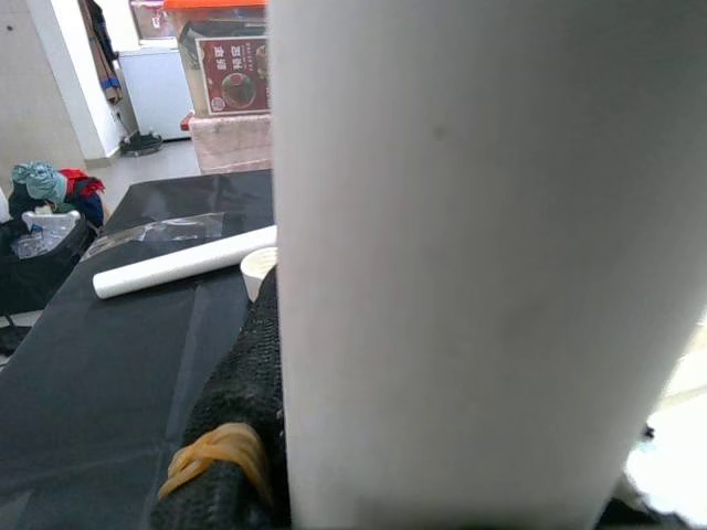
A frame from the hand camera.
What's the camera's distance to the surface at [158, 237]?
56.0cm
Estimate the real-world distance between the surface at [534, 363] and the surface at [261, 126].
126.1cm
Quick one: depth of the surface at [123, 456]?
29.4cm
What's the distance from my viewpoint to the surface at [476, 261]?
5.1cm
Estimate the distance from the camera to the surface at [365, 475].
6.6cm
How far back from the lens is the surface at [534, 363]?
5.6cm
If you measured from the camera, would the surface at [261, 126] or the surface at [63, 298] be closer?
the surface at [63, 298]
